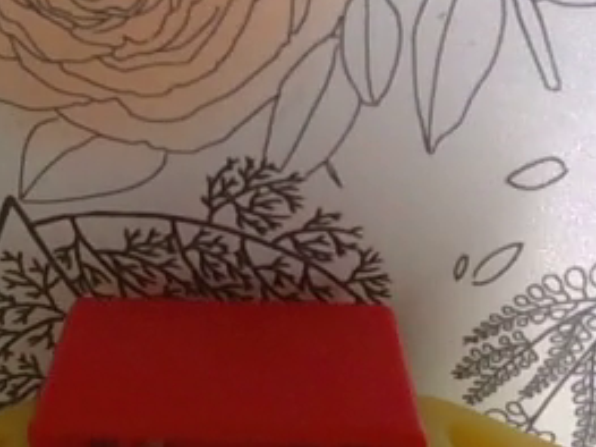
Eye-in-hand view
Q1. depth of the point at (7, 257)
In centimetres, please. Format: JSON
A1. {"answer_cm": 9.1}

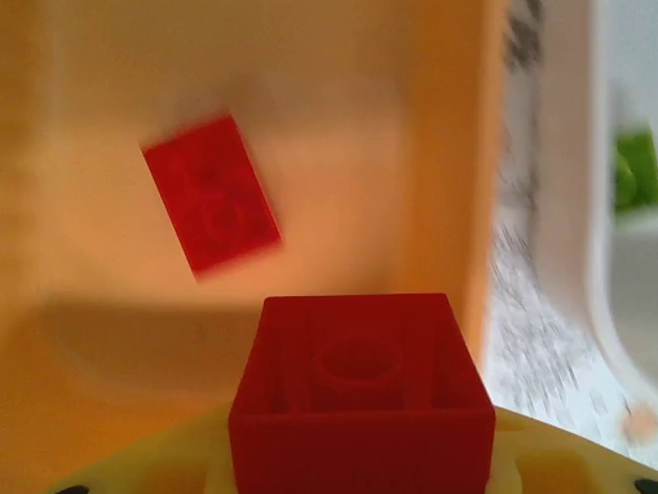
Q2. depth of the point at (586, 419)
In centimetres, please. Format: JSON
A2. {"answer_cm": 20.3}

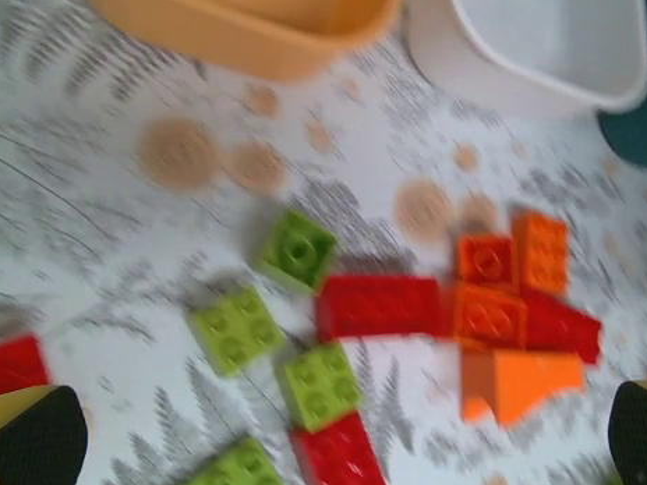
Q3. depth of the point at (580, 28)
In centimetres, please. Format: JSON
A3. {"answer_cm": 39.4}

